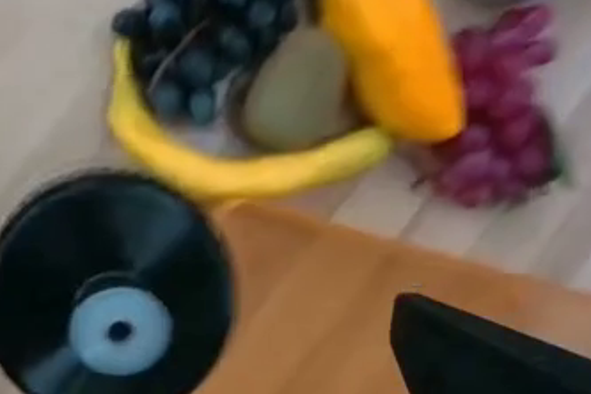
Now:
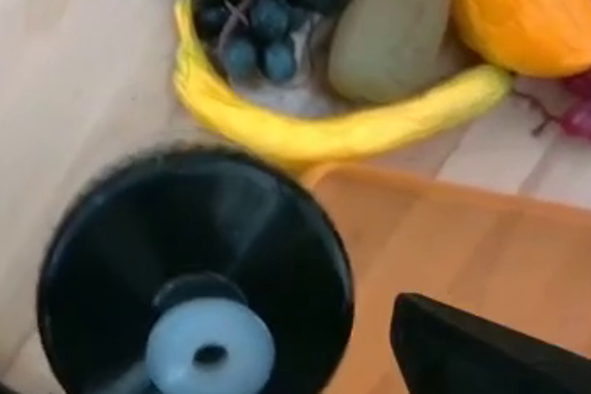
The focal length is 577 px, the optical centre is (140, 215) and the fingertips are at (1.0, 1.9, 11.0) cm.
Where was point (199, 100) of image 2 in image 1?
[129, 133]
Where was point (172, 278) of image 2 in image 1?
[94, 271]
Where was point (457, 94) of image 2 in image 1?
[349, 149]
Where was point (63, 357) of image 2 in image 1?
[3, 337]
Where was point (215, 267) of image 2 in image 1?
[128, 264]
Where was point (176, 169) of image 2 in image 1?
[104, 189]
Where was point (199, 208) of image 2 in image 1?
[121, 221]
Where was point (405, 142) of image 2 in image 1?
[305, 186]
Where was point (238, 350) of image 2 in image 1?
[143, 327]
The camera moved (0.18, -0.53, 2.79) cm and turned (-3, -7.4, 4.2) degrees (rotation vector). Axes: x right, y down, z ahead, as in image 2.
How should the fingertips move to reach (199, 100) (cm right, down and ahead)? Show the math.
Match in image 1: (129, 133)
Lens distortion: small
Without the rotation = (129, 133) rotated by (3, 7.4, -4.2) degrees = (197, 100)
Shift in x = 197 - 199 = -2 px, too small to triangulate
Estimated depth ≈ 28.9 cm
Right of the camera = (x - centre x) × depth / focal length = (199 - 140) × 28.9 / 577 = 3.0 cm
Down from the camera = (y - centre y) × depth / focal length = (100 - 215) × 28.9 / 577 = -5.8 cm
Offset = (right, down, depth) - fingertips = (3.0, -5.8, 28.9) - (1.0, 1.9, 11.0) = (2.0, -7.7, 17.9) cm
Would closing now pinch that exact spot? no
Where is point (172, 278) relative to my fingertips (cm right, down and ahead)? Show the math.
Match in image 1: (94, 271)
Lens distortion: small
Without the rotation = (94, 271) rotated by (3, 7.4, -4.2) degrees = (172, 241)
Shift in y = 241 - 278 = -37 px
Pixels from centre = 241 - 215 = 26 px
Depth = (focal length × move down - pixels from centre × move ahead) / shift = (577 × (-0.53) - 26 × 2.79) / (-37) = (-305.81 - 72.54) / (-37) = -378.35 / (-37) = 10.2 cm
Right of the camera = (x - centre x) × depth / focal length = (172 - 140) × 10.2 / 577 = 0.6 cm
Down from the camera = (y - centre y) × depth / focal length = (278 - 215) × 10.2 / 577 = 1.1 cm
Offset = (right, down, depth) - fingertips = (0.6, 1.1, 10.2) - (1.0, 1.9, 11.0) = (-0.4, -0.8, -0.8) cm
Would closing now pinch that exact spot? maybe
